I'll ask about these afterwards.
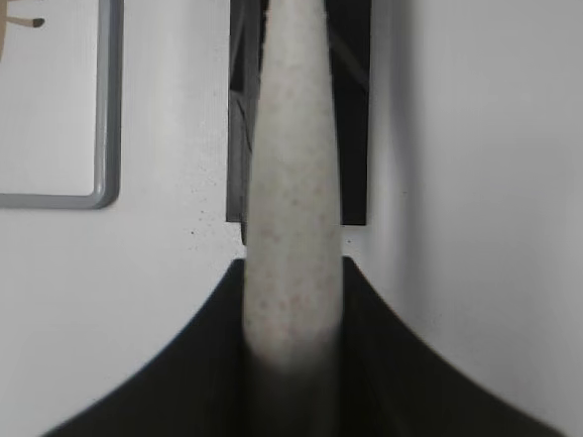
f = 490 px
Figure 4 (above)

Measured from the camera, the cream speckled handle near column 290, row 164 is 0.076 meters away.
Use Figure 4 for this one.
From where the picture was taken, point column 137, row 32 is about 0.277 meters away.
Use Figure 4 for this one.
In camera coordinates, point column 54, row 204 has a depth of 0.281 meters.
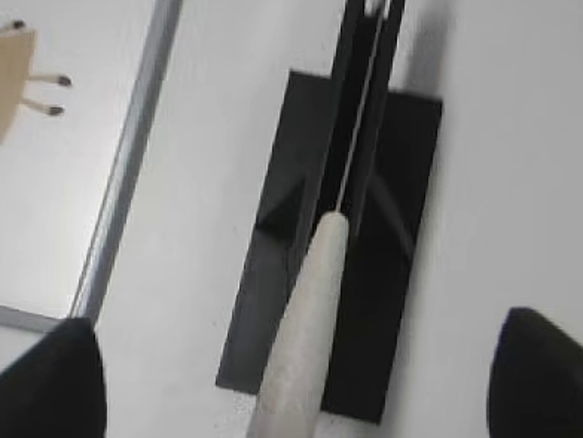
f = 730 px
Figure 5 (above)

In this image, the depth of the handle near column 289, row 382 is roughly 0.200 meters.
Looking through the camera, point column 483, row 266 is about 0.343 meters away.
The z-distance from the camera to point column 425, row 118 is 0.352 meters.
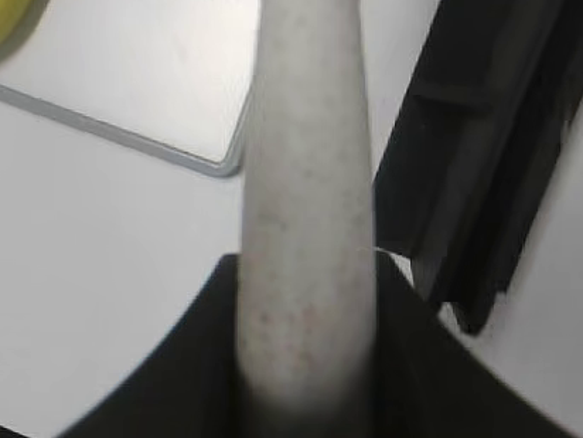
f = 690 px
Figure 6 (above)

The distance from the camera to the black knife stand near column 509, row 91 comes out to 0.210 meters.
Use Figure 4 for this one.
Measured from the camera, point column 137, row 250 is 0.284 meters away.
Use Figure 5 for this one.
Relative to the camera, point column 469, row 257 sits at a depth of 0.344 meters.
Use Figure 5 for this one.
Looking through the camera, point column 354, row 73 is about 0.242 meters away.
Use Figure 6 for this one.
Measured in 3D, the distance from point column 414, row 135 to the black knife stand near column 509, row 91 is 0.119 meters.
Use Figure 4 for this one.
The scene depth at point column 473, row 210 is 0.267 meters.
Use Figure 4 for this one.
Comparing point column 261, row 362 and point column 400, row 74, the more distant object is point column 400, row 74.
